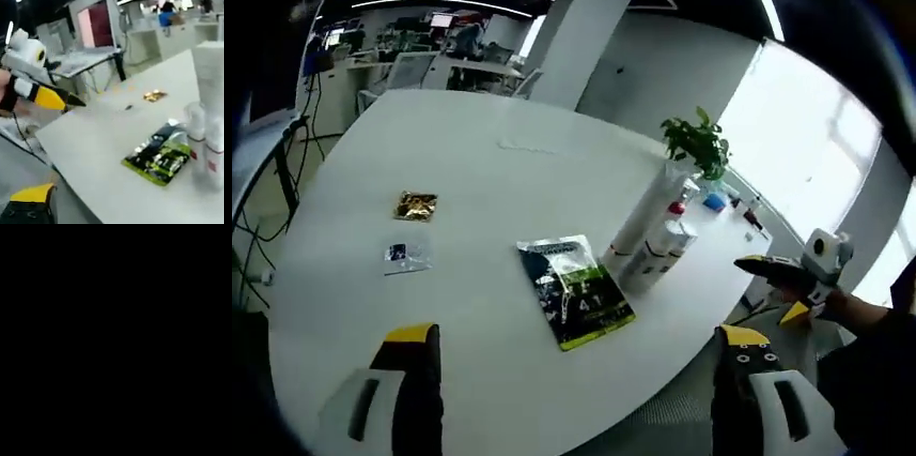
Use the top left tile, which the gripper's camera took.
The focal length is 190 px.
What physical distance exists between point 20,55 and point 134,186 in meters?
0.296

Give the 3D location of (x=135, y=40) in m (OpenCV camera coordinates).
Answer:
(0.443, -1.487, 3.638)

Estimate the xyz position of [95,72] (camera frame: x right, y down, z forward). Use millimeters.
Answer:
(-114, -258, 1201)

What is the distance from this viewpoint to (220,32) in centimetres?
146.3

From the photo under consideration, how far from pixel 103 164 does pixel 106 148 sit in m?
0.051

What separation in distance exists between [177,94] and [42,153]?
43.4 centimetres

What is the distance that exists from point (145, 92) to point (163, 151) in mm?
315

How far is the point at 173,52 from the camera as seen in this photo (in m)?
2.798

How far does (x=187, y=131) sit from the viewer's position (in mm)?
228

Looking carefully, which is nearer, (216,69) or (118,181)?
(216,69)

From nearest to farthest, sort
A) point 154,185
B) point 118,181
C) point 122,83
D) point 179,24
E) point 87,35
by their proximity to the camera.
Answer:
point 154,185 → point 118,181 → point 122,83 → point 87,35 → point 179,24

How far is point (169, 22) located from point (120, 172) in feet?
9.987

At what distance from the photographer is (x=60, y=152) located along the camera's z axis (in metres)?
0.449

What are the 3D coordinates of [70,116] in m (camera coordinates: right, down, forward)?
(-0.145, 0.016, 0.634)

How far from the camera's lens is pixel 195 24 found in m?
2.275

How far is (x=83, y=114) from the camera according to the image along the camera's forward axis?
61.1 centimetres

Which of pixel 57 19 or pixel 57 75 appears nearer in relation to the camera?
pixel 57 75

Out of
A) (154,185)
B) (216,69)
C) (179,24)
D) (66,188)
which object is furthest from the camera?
(179,24)

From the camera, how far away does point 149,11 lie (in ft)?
15.474

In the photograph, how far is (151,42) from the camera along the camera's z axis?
3537 millimetres

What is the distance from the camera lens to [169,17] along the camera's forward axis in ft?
8.842

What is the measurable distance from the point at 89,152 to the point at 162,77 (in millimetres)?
434

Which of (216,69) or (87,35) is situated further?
(87,35)
